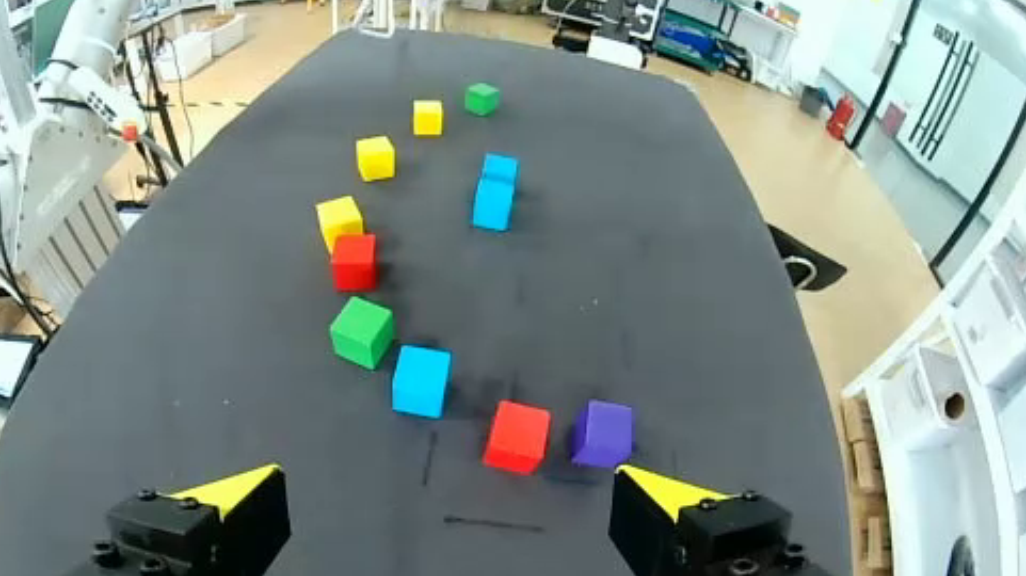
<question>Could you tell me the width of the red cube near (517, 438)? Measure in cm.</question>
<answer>3.1 centimeters</answer>
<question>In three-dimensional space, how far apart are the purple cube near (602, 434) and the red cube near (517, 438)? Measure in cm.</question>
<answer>5.0 centimeters</answer>
